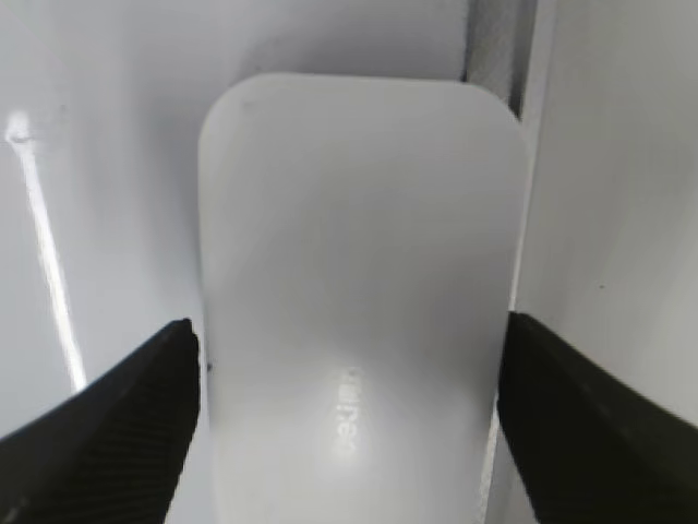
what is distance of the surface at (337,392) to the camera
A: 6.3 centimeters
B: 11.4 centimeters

B

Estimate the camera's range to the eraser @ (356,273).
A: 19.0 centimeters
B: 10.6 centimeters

B

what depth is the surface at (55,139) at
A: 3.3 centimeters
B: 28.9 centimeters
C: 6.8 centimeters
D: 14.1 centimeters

D

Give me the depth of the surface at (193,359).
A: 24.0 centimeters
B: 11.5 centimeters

B

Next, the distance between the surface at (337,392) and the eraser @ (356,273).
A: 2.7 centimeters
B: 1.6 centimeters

A

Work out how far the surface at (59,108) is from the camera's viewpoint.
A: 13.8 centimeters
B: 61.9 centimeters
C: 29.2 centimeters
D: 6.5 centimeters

A

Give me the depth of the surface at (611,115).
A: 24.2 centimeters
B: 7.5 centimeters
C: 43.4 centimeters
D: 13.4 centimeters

D

